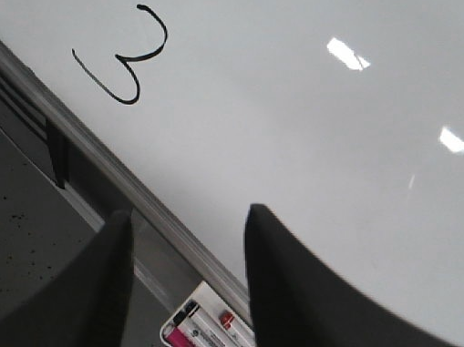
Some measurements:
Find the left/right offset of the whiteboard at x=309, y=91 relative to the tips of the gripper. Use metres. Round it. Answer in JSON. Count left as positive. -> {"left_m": -0.08}
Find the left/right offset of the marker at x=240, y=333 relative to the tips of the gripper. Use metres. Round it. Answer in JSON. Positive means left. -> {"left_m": -0.05}
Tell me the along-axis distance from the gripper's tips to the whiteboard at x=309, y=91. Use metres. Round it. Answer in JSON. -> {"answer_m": 0.18}
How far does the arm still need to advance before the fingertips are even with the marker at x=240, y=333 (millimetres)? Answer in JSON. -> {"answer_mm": 257}
